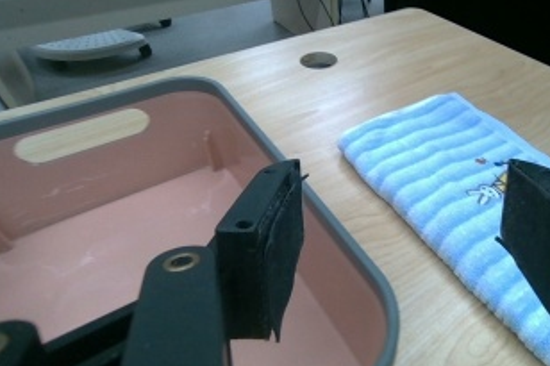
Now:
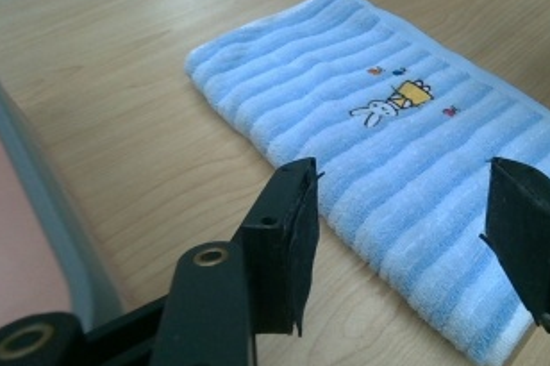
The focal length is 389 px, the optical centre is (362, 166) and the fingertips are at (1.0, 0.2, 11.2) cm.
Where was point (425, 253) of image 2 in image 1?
[531, 301]
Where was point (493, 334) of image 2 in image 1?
out of view
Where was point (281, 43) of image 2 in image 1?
[408, 132]
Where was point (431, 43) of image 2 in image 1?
[521, 142]
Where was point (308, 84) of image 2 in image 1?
[433, 167]
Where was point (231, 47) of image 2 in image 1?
[374, 131]
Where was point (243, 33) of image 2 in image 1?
[381, 121]
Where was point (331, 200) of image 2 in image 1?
[459, 255]
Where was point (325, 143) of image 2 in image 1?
[452, 214]
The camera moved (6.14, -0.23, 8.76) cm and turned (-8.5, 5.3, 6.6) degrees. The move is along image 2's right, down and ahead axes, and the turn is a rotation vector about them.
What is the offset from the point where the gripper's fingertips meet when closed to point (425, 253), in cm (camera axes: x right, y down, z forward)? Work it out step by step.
Match in image 1: (531, 301)
Lens distortion: small
With the camera's turn undone = (531, 301) rotated by (8.5, -5.3, -6.6) degrees = (495, 219)
Shift in x = 495 - 425 = 70 px
Pixels from centre = 495 - 362 = 133 px
Depth = (focal length * move right - pixels from centre * move ahead) / shift = (389 * 6.14 - 133 * 8.76) / 70 = (2388.46 - 1165.08) / 70 = 1223.38 / 70 = 17.5 cm
Right of the camera = (x - centre x) * depth / focal length = (425 - 362) * 17.5 / 389 = 2.8 cm
Down from the camera = (y - centre y) * depth / focal length = (253 - 166) * 17.5 / 389 = 3.9 cm
Offset = (right, down, depth) - fingertips = (2.8, 3.9, 17.5) - (1.0, 0.2, 11.2) = (1.8, 3.7, 6.3) cm
Between the fingers? no
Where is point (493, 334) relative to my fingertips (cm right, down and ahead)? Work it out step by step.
Match in image 1: out of view, so can't triangulate
Estimated depth ~ 15.6 cm
Right of the camera = (x - centre x) * depth / focal length = (493 - 362) * 15.6 / 389 = 5.3 cm
Down from the camera = (y - centre y) * depth / focal length = (334 - 166) * 15.6 / 389 = 6.7 cm
Offset = (right, down, depth) - fingertips = (5.3, 6.7, 15.6) - (1.0, 0.2, 11.2) = (4.3, 6.5, 4.4) cm
Between the fingers? no
